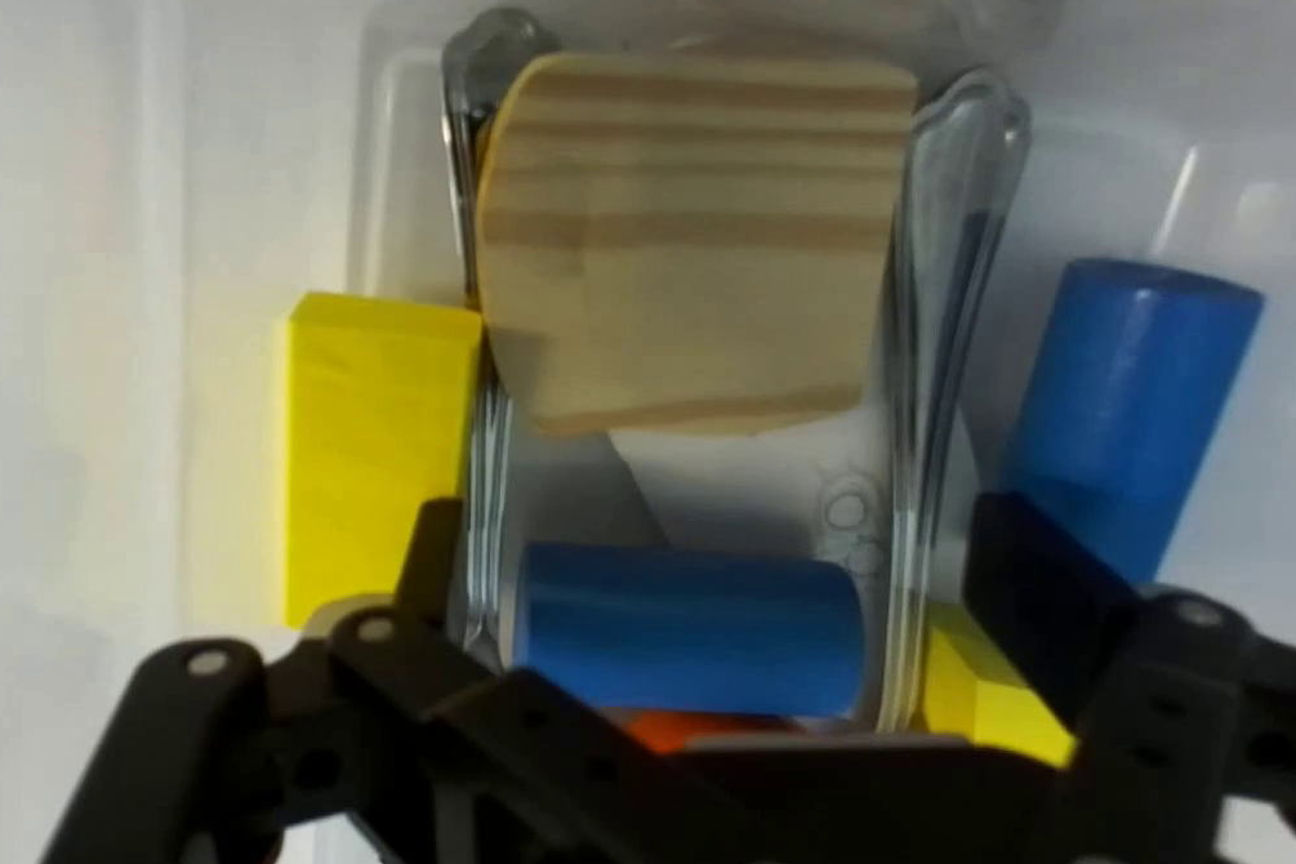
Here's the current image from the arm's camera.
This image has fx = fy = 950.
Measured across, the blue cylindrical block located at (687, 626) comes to 0.029 metres.
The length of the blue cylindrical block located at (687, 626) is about 0.061 metres.
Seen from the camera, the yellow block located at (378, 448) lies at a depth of 0.155 metres.
